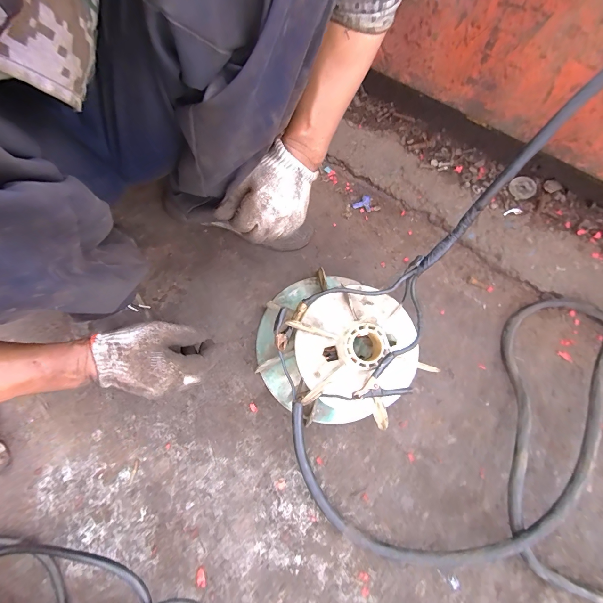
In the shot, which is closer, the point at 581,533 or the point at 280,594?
the point at 280,594

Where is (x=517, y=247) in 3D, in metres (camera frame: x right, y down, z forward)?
(0.366, -0.091, 0.510)

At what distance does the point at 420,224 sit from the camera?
56.3 centimetres

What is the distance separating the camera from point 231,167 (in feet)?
1.107

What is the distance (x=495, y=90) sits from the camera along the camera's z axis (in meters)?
0.405

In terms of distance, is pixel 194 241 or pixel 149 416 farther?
pixel 194 241

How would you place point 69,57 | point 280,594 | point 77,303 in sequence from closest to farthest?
point 69,57 < point 77,303 < point 280,594

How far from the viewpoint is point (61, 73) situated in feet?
0.540

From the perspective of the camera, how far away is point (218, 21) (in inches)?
7.93

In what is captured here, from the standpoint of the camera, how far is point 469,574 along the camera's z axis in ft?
1.272

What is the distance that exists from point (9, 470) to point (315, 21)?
0.622m

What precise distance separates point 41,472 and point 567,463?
724mm

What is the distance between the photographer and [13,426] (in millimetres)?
427

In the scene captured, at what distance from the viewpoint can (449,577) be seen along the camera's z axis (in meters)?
0.385

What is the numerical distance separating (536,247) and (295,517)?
56.4cm

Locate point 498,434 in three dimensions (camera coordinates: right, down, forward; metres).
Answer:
(0.292, 0.197, 0.446)

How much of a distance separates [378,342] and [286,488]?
23.6 cm

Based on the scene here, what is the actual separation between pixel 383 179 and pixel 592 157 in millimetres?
291

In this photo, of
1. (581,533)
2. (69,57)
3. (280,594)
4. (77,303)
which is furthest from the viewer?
(581,533)

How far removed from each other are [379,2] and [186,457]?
0.579 m

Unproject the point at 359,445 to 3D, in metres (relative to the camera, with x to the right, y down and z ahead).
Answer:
(0.084, 0.209, 0.436)

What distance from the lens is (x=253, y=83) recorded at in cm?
23.2

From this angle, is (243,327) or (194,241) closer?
(243,327)
